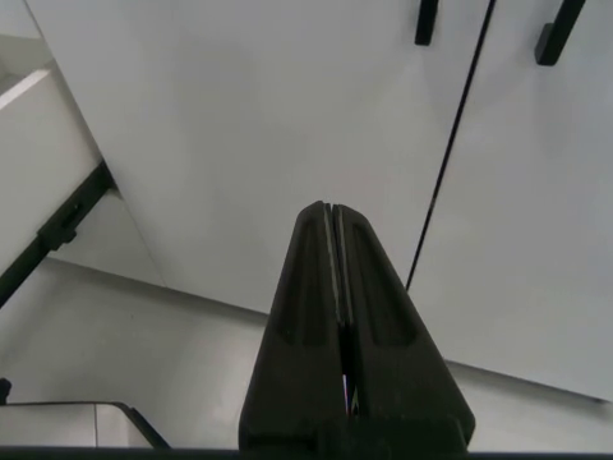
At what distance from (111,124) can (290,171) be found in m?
0.201

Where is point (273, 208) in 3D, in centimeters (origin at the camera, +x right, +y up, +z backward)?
(-3.8, 2.4, -47.8)

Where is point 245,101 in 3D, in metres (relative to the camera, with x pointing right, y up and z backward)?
(-0.055, 0.115, -0.372)

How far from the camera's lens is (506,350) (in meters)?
0.545

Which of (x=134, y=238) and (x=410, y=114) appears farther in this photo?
(x=134, y=238)

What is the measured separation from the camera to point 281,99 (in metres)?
0.360

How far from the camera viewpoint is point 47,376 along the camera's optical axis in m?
0.672

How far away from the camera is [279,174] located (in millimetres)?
433

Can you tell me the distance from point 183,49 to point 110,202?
11.50 inches

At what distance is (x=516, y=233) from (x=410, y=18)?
222 mm

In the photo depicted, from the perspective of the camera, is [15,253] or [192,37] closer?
[192,37]

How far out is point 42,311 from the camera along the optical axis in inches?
29.25

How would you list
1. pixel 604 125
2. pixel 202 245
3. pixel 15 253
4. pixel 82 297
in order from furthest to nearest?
pixel 82 297, pixel 202 245, pixel 15 253, pixel 604 125

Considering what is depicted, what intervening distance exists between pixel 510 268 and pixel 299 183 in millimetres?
234

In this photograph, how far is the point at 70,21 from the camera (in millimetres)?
354

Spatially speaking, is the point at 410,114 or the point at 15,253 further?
the point at 15,253

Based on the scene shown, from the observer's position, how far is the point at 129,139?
1.483ft

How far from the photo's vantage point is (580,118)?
0.968ft

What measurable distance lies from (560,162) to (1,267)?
52.0 cm

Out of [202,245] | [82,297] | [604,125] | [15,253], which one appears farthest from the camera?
[82,297]

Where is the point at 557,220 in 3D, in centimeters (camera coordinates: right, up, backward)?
(21.9, 0.9, -36.7)

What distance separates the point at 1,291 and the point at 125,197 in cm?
18.0

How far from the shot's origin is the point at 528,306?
46.5 cm
